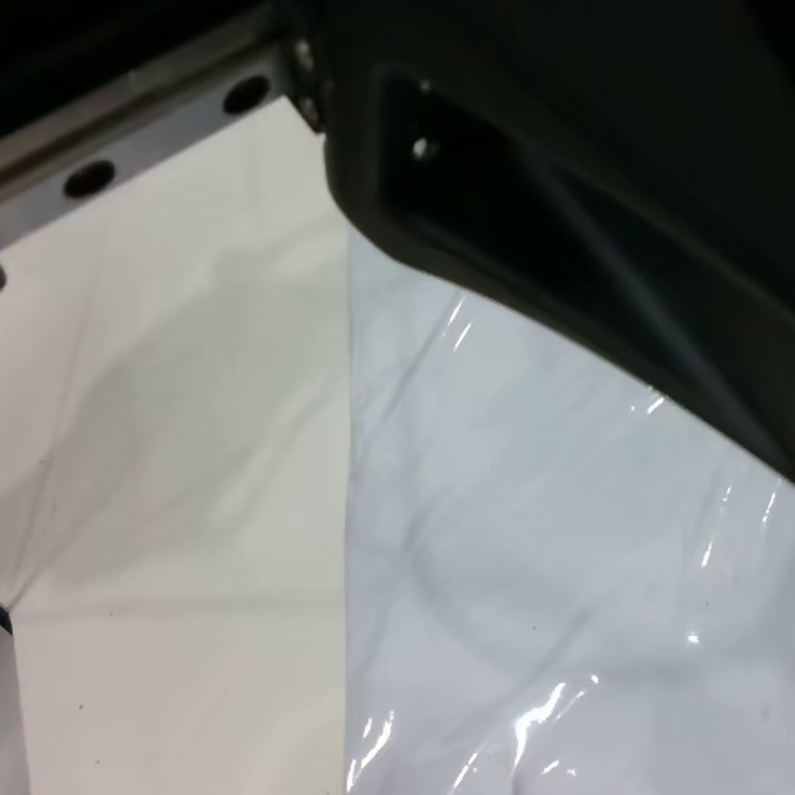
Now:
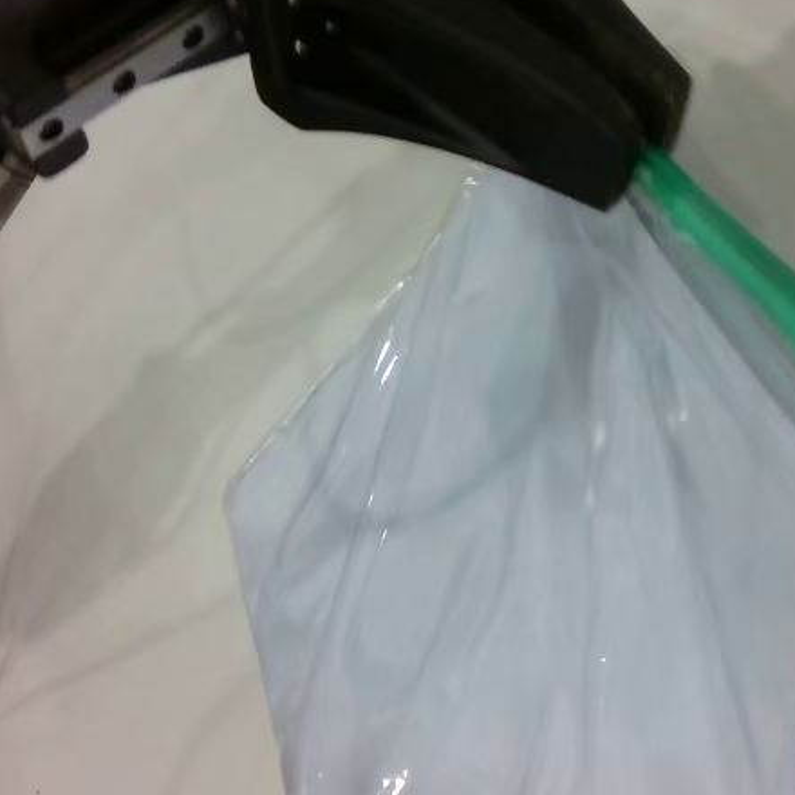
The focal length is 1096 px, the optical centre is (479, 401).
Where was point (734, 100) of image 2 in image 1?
out of view
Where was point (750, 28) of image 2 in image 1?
out of view
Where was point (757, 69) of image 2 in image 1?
out of view
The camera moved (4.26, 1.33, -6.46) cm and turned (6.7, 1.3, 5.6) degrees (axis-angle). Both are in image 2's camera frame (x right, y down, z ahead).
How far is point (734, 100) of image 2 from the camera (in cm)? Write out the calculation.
Same point in image 1: out of view, so can't triangulate
Depth: about 29.5 cm
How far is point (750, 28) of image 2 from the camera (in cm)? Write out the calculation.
Same point in image 1: out of view, so can't triangulate
Depth: about 30.2 cm
